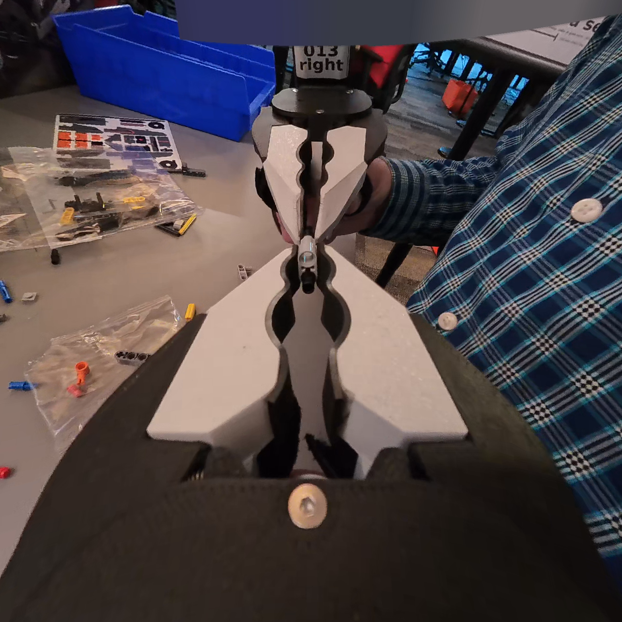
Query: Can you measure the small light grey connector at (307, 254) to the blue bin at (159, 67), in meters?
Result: It's about 0.506 meters.
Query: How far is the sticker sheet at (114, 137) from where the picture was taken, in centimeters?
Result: I'd say 44.1 centimeters.
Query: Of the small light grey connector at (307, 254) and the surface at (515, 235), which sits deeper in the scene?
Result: The surface at (515, 235), by depth.
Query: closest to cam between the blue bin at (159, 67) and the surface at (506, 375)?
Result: The surface at (506, 375) is nearer.
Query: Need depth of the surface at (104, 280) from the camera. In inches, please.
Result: Maybe 11.5 inches.
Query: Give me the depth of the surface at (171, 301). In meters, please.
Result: Estimated at 0.296 meters.
